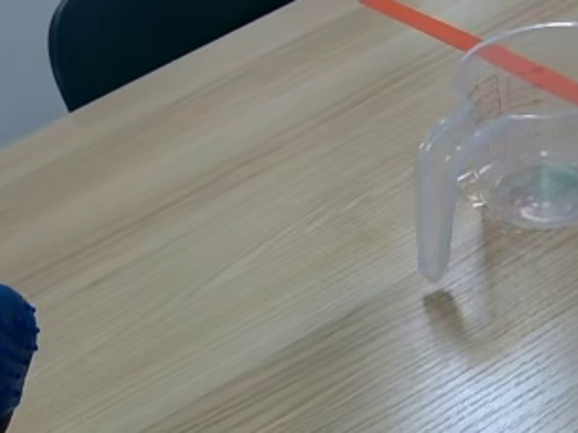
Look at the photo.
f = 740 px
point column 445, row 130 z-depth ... 0.38 m.
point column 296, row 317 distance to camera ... 0.42 m.
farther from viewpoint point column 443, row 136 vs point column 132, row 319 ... Point column 132, row 319.
